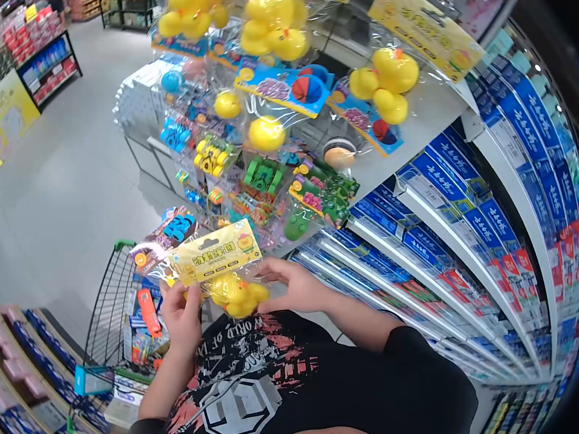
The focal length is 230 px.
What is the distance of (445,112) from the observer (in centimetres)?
27.3

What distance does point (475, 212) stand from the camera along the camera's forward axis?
39.2 cm

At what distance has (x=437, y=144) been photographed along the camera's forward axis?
373 mm

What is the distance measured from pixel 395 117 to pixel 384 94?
0.03 meters

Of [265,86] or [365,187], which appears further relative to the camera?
[365,187]

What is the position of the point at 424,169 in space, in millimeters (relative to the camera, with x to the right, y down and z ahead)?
(275, -95, 395)

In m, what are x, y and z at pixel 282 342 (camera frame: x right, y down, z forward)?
(-0.007, 0.212, 0.345)

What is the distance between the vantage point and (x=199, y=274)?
1.018 feet

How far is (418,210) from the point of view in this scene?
474 millimetres

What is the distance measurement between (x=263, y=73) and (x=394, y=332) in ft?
1.56

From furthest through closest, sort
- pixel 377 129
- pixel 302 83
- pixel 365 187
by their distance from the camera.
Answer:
pixel 365 187 > pixel 377 129 > pixel 302 83

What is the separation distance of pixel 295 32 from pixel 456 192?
0.43m

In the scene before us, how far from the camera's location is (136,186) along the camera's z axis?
4.760ft

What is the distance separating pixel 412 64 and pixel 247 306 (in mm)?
414

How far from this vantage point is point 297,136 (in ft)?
1.46

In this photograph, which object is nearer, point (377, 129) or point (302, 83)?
point (302, 83)

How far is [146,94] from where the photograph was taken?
2.031 ft

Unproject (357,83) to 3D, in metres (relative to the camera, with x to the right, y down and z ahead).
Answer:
(0.093, -0.172, 0.248)

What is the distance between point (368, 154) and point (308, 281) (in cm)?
25.7

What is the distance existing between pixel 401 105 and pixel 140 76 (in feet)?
2.77

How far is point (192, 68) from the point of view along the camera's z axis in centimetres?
35.7

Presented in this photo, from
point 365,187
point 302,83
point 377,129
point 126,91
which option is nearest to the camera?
point 302,83
